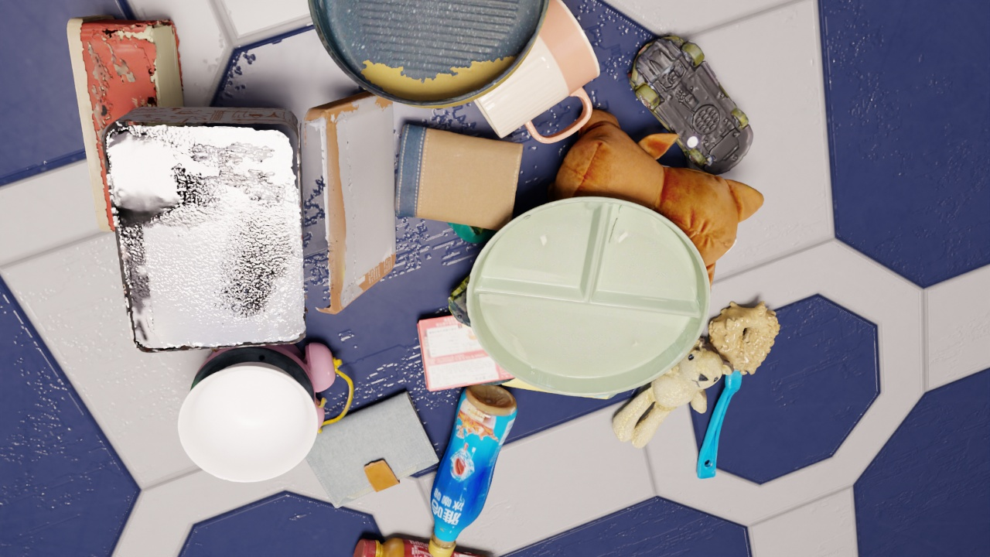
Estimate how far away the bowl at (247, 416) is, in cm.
65.5
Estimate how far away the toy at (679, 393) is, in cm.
82.4
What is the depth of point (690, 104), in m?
0.685
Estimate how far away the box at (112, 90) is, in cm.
58.7
